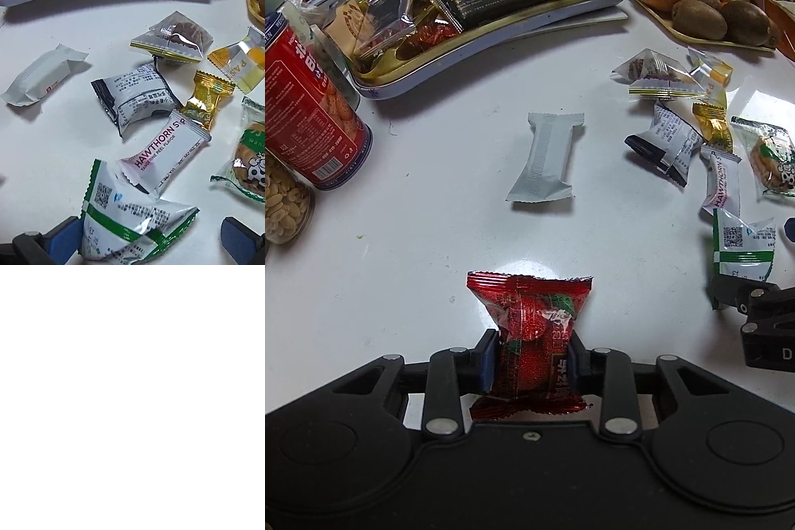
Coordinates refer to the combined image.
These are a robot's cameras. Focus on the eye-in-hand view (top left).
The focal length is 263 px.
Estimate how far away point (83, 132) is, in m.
0.20
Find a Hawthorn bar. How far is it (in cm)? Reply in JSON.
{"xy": [165, 151], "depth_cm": 17.8}
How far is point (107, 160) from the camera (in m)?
0.19
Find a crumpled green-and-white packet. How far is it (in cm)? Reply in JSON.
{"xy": [134, 218], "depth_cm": 13.5}
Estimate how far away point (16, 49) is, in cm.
24.9
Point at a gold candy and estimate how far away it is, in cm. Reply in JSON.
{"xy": [207, 98], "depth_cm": 19.2}
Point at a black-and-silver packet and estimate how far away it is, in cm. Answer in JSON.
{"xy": [137, 98], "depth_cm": 18.4}
